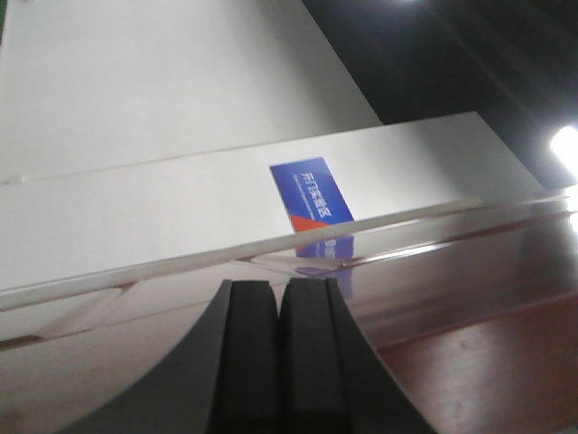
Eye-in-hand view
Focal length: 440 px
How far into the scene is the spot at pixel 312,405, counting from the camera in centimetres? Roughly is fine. 7
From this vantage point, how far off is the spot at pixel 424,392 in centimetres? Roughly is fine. 21
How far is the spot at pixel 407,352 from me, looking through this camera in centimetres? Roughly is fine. 22
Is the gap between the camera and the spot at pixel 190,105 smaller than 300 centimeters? Yes.
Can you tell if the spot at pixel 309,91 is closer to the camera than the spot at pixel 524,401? No.
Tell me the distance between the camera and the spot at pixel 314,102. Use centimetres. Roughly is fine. 252
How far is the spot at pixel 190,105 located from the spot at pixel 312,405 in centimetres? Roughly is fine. 233
